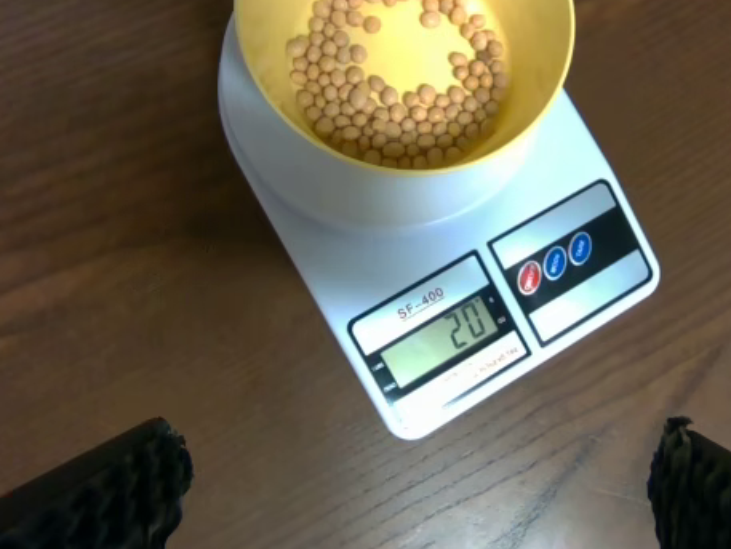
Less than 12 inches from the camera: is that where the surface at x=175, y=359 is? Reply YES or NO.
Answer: YES
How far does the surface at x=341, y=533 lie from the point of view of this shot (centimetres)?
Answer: Around 23.9 centimetres.
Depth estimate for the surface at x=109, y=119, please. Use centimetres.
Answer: I'd say 26.3 centimetres.
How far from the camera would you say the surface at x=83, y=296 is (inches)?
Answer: Approximately 9.9 inches.
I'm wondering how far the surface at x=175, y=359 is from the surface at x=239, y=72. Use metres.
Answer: I get 0.130 metres.
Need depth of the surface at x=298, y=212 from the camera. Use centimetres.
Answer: Roughly 23.3 centimetres from the viewpoint.
